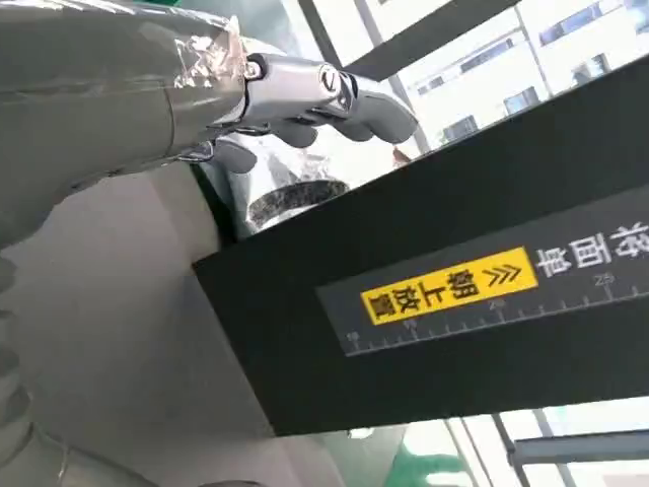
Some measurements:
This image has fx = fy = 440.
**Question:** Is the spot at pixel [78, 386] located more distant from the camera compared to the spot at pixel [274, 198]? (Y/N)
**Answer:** N

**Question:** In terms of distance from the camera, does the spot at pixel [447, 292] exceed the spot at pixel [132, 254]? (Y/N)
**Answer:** N

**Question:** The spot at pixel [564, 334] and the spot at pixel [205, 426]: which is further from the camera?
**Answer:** the spot at pixel [205, 426]

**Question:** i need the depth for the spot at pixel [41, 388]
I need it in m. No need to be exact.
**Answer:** 0.20 m

